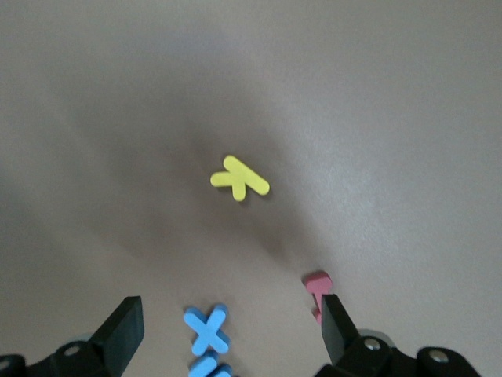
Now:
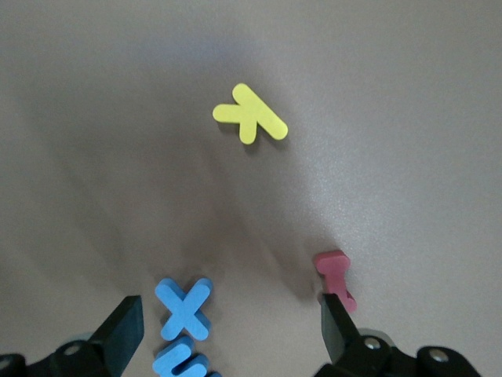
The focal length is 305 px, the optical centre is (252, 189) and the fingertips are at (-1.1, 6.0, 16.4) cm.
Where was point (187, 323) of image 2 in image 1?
[211, 341]
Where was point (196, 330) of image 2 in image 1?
[218, 345]
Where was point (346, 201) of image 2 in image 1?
[324, 234]
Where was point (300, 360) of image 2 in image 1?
[305, 363]
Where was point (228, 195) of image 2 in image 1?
[230, 239]
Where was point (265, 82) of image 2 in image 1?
[248, 150]
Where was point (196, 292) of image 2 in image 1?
[215, 316]
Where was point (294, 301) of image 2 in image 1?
[293, 316]
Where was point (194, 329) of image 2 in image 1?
[217, 345]
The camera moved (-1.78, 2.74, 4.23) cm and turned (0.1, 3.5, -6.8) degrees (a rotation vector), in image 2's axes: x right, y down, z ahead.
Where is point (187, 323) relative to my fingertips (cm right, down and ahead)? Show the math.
Same point in image 1: (211, 341)
Lens distortion: small
Without the rotation = (211, 341) rotated by (-0.1, -3.5, 6.8) degrees = (174, 336)
Shift in x = 174 - 187 = -13 px
Pixels from centre = 174 - 252 = -78 px
Depth = (focal length × move right - pixels from centre × move ahead) / shift = (305 × (-1.78) - (-78) × 4.23) / (-13) = (-542.9 - (-329.94)) / (-13) = -212.96 / (-13) = 16.4 cm
Right of the camera = (x - centre x) × depth / focal length = (187 - 252) × 16.4 / 305 = -3.5 cm
Down from the camera = (y - centre y) × depth / focal length = (323 - 189) × 16.4 / 305 = 7.2 cm
Offset = (right, down, depth) - fingertips = (-3.5, 7.2, 16.4) - (-1.1, 6.0, 16.4) = (-2.4, 1.2, 0.0) cm
Between the fingers? maybe
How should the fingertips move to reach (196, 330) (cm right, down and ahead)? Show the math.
Same point in image 1: (218, 345)
Lens distortion: small
Without the rotation = (218, 345) rotated by (-0.1, -3.5, 6.8) degrees = (180, 341)
Shift in x = 180 - 196 = -16 px
Pixels from centre = 180 - 252 = -72 px
Depth = (focal length × move right - pixels from centre × move ahead) / shift = (305 × (-1.78) - (-72) × 4.23) / (-16) = (-542.9 - (-304.56)) / (-16) = -238.34 / (-16) = 14.9 cm
Right of the camera = (x - centre x) × depth / focal length = (196 - 252) × 14.9 / 305 = -2.7 cm
Down from the camera = (y - centre y) × depth / focal length = (330 - 189) × 14.9 / 305 = 6.9 cm
Offset = (right, down, depth) - fingertips = (-2.7, 6.9, 14.9) - (-1.1, 6.0, 16.4) = (-1.6, 0.9, -1.5) cm
Between the fingers? yes
